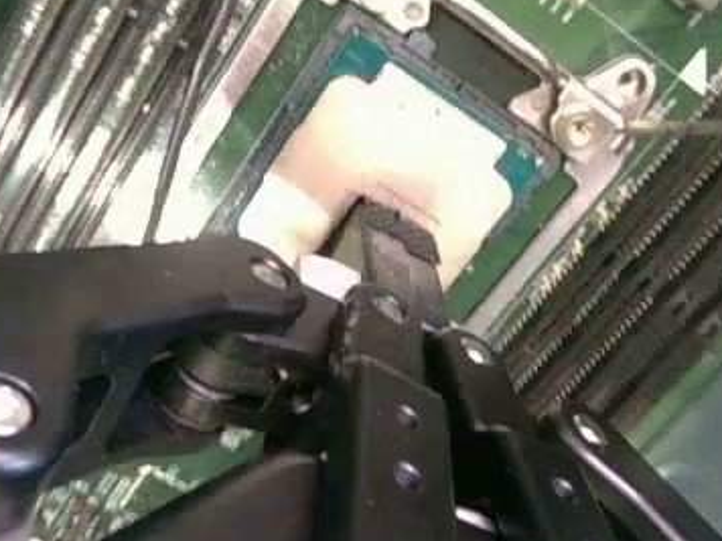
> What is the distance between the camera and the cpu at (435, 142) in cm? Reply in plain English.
The cpu at (435, 142) lies at roughly 15.5 centimetres from the camera.
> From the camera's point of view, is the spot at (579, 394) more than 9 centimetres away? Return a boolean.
true
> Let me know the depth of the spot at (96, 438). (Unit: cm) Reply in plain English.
In camera coordinates, the spot at (96, 438) has a depth of 9.8 centimetres.
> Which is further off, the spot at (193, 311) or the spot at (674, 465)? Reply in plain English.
Between the spot at (193, 311) and the spot at (674, 465), the one lying at greater depth is the spot at (674, 465).
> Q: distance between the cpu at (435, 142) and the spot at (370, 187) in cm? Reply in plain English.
The distance from the cpu at (435, 142) to the spot at (370, 187) is 1.5 centimetres.
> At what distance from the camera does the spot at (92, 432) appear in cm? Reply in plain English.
The estimated depth of the spot at (92, 432) from the camera is 9.6 centimetres.
